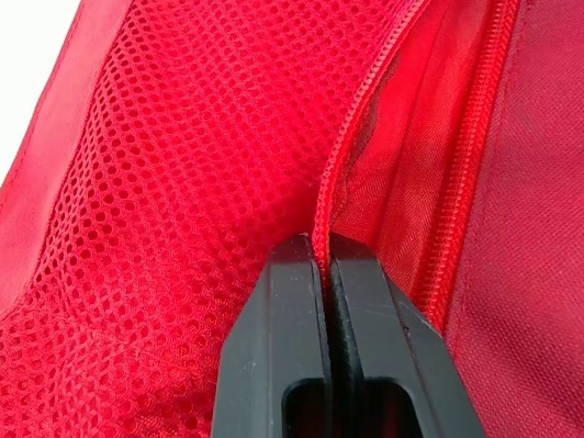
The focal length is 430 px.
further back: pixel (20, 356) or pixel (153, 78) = pixel (153, 78)
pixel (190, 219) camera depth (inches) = 4.0
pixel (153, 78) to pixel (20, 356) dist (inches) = 3.1
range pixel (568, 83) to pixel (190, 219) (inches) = 3.8
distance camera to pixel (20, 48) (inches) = 7.7
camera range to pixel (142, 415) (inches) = 3.4
